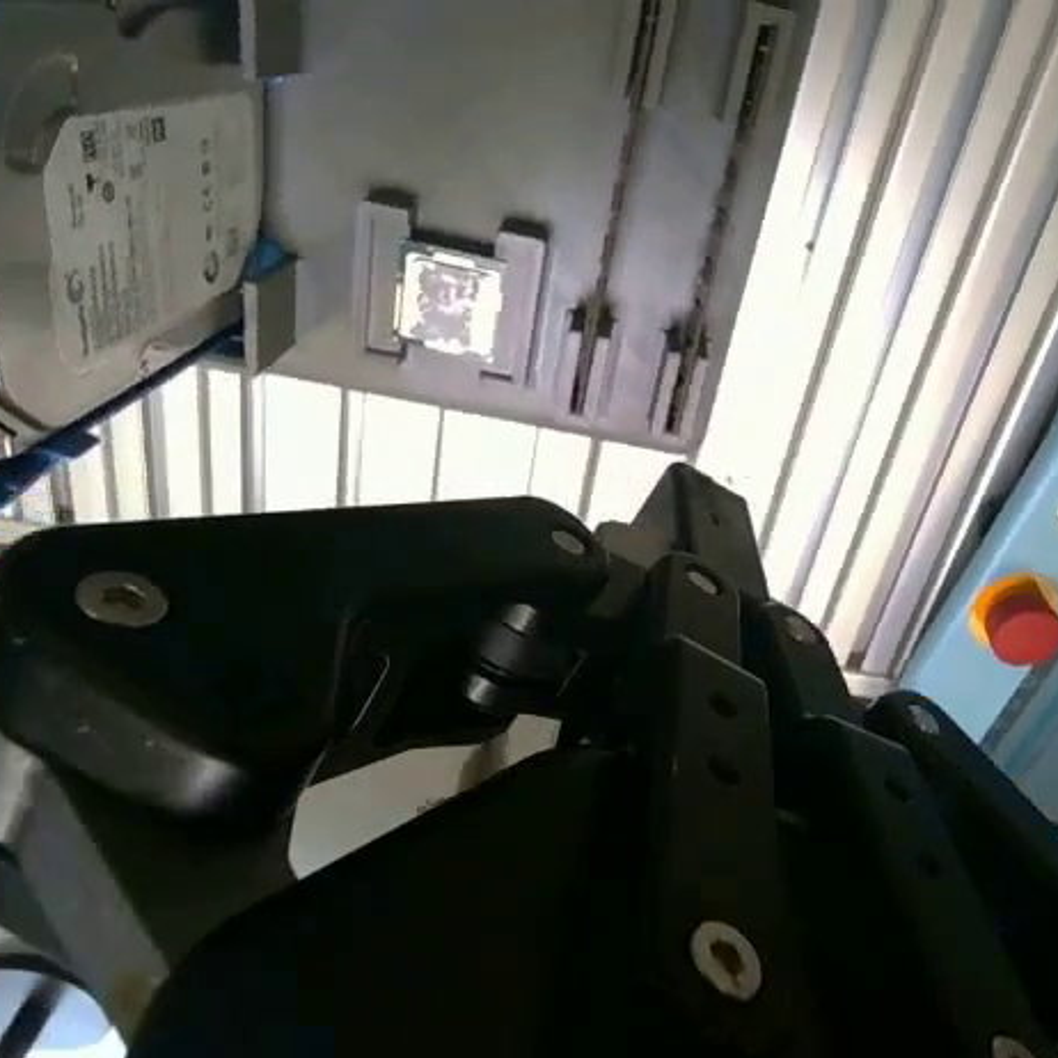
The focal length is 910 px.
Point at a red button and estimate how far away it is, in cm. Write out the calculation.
Location: (1022, 624)
Edges: (1001, 596), (1044, 661)
Span in pixels = √((1044 − 1001)² + (661 − 596)²) = 78 px
Physical span ≈ 3.1 cm
Distance = focal length × physical span / span in pixels = 910 × 3.1 / 78 = 36.2 cm
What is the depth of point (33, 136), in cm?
19.3
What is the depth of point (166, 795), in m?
0.067
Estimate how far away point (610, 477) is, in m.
0.378
